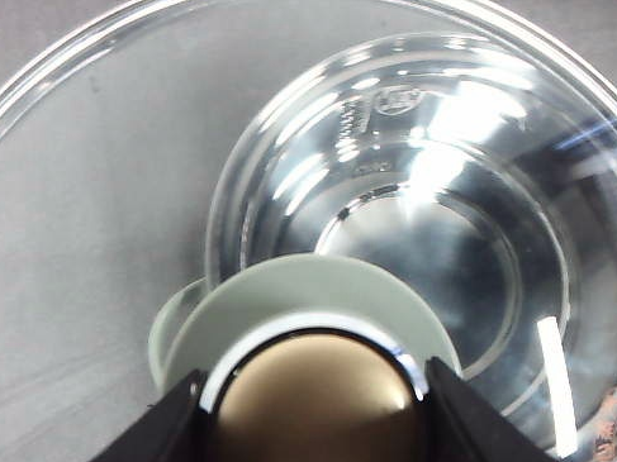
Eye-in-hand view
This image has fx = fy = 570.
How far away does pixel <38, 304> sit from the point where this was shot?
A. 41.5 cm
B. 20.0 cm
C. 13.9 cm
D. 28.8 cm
A

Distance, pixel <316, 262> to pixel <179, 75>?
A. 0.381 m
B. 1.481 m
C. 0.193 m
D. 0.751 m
A

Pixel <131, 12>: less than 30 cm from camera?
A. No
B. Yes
B

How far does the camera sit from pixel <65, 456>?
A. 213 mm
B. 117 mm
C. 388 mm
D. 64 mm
C

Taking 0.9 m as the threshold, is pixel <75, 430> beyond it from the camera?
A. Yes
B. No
B

